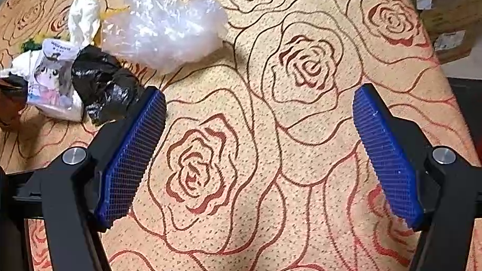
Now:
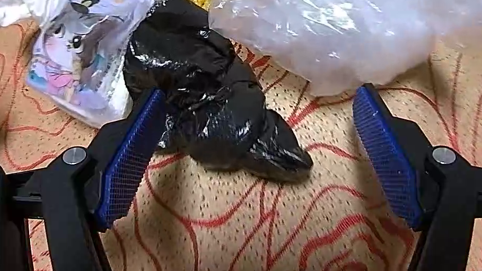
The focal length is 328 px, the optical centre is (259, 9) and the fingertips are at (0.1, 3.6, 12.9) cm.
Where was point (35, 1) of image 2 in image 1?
[23, 68]
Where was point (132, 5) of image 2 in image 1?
[74, 53]
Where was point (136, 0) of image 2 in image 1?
[75, 51]
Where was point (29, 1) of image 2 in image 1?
[20, 68]
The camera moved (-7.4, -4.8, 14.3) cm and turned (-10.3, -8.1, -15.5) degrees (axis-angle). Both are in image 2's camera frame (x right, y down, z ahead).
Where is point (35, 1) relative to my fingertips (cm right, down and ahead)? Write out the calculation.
In image 1: (23, 68)
Lens distortion: too large to triangulate
Depth by eye: about 15.9 cm
Right of the camera: about -13.2 cm
Down from the camera: about -0.5 cm
From the fingertips = (right, down, depth) - fingertips = (-13.2, -0.5, 15.9) - (0.1, 3.6, 12.9) = (-13.3, -4.1, 3.0) cm
Between the fingers? no
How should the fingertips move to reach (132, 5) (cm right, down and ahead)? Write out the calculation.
In image 1: (74, 53)
Lens distortion: noticeable, but triangulation still works here
Without the rotation = (74, 53) rotated by (10.3, 8.1, 15.5) degrees = (133, -48)
Disparity in y = -48 - 5 = -53 px
Pixels from centre = -48 - 9 = -57 px
Depth = (focal length * move down - pixels from centre * move ahead) / disparity = (328 * (-4.8) - (-57) * 14.3) / (-53) = (-1574.4 - (-815.1)) / (-53) = -759.3 / (-53) = 14.3 cm
Right of the camera: about -5.8 cm
Down from the camera: about -0.2 cm
From the fingertips = (right, down, depth) - fingertips = (-5.8, -0.2, 14.3) - (0.1, 3.6, 12.9) = (-5.9, -3.8, 1.4) cm
Between the fingers? no
